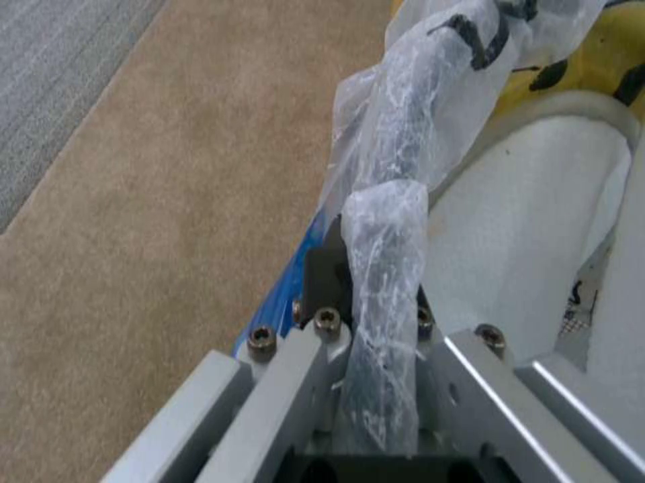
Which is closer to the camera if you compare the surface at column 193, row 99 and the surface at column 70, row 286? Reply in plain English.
The surface at column 70, row 286 is closest.

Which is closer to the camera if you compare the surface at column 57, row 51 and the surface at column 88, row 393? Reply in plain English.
The surface at column 88, row 393 is closest.

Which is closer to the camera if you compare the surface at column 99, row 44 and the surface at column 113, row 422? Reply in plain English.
The surface at column 113, row 422 is closest.

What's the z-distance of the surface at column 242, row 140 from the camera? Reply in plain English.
Roughly 60.8 centimeters.

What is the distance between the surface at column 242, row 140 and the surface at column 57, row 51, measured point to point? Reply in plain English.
approx 44.8 centimeters

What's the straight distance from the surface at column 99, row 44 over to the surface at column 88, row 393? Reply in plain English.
59.4 centimeters

